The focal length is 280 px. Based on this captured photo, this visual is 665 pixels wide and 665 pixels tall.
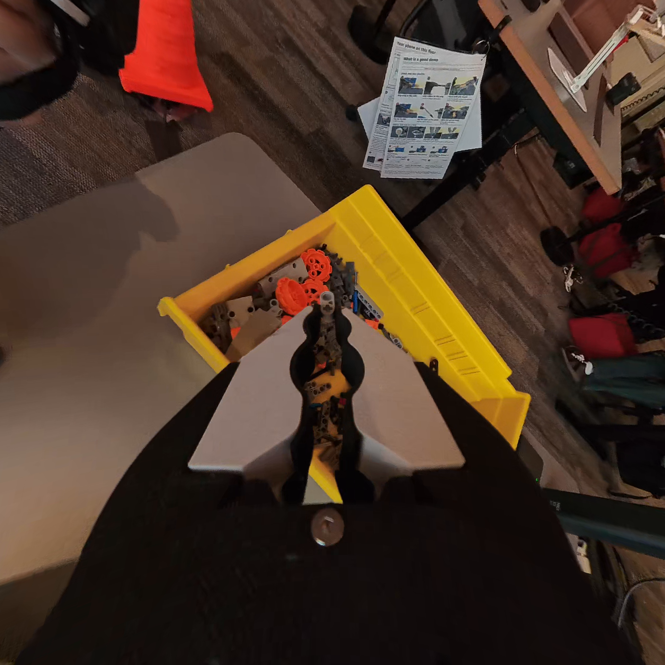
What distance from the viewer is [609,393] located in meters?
2.132

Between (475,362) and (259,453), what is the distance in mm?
301

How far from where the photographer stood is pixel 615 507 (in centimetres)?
35.0

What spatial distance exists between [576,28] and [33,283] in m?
2.517

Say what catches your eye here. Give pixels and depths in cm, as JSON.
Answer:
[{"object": "orange cone", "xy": [165, 54], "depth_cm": 95.1}, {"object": "yellow bin", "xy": [403, 273], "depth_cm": 30.0}, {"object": "grey table", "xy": [90, 306], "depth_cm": 22.3}]

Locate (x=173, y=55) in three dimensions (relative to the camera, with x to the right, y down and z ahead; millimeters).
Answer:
(-551, -955, 963)

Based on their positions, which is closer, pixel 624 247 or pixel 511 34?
pixel 511 34

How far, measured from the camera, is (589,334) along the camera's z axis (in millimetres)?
2081

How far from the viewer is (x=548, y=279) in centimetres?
232.3

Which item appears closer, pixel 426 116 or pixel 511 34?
pixel 511 34

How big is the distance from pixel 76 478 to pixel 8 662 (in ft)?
0.304

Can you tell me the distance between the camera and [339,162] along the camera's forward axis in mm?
1483

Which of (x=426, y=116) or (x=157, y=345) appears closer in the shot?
(x=157, y=345)

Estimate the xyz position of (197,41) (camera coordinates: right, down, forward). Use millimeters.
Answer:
(-607, -1312, 1256)

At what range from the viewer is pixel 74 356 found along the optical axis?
0.209m

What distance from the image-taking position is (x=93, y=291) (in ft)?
0.743

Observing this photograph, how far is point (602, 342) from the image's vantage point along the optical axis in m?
2.008

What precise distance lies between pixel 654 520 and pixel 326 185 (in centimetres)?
148.0
